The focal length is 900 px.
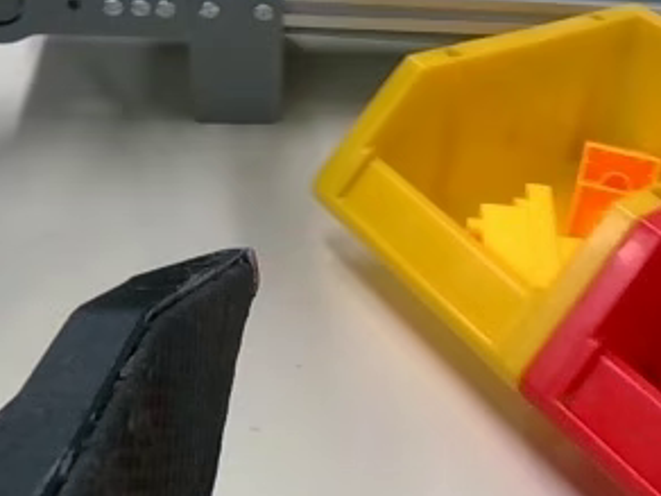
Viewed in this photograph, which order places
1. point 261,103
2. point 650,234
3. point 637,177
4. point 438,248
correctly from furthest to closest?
point 261,103
point 637,177
point 438,248
point 650,234

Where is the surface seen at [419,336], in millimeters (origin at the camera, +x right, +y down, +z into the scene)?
(32, 31, 319)

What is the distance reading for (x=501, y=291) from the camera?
276 mm

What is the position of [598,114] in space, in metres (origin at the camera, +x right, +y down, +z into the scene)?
(0.124, -0.062, 0.398)

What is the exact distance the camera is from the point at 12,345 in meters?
0.313

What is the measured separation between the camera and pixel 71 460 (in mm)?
67

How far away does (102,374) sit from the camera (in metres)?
0.074

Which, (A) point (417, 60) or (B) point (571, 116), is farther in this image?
(B) point (571, 116)

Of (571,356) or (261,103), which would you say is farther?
(261,103)

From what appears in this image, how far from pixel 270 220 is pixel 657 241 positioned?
172 millimetres

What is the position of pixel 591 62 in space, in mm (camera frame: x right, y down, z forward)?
(115, -82, 380)

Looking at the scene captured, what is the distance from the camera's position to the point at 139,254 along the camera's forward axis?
35.0 centimetres

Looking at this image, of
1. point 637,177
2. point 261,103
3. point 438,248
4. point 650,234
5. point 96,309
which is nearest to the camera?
point 96,309

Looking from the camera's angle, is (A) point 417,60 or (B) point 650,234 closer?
(B) point 650,234

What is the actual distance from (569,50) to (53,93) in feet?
0.788

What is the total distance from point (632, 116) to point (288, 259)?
17.2 cm

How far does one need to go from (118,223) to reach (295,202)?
2.74 inches

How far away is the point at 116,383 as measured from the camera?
7.3 cm

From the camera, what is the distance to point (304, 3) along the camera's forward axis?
1.299 feet

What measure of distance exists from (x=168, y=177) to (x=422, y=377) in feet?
0.493

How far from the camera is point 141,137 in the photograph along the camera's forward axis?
0.413 metres

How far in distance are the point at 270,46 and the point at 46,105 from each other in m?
0.107

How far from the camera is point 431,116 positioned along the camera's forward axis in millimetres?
336
